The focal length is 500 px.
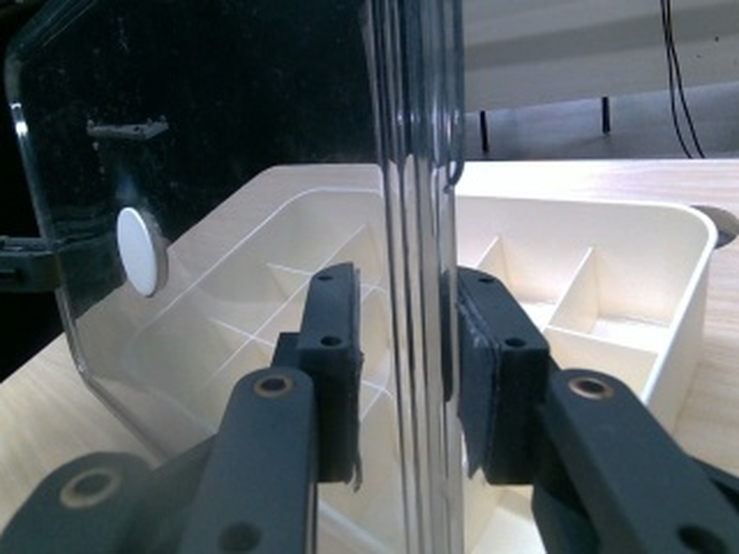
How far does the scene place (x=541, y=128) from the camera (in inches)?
75.75

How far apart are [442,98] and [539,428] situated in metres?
0.051

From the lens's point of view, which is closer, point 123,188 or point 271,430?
point 271,430

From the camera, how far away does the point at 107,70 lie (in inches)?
8.60

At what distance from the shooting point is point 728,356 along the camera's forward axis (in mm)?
253

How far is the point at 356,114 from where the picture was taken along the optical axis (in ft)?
0.366

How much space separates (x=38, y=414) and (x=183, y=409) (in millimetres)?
306

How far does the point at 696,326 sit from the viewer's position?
226 millimetres

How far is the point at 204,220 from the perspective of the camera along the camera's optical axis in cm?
19.9

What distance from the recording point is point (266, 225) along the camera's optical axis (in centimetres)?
17.0

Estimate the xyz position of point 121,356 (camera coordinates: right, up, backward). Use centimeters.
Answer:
(-14.2, -4.5, -28.2)

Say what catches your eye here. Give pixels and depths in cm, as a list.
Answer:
- tray (608,266): 27.6 cm
- lid (250,116): 16.3 cm

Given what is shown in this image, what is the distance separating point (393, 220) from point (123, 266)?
222 mm

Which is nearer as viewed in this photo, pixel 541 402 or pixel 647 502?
pixel 647 502

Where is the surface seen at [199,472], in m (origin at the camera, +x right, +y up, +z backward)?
(-0.022, -0.025, -0.064)

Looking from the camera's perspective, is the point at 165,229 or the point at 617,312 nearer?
the point at 165,229

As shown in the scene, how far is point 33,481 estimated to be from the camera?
37.8cm
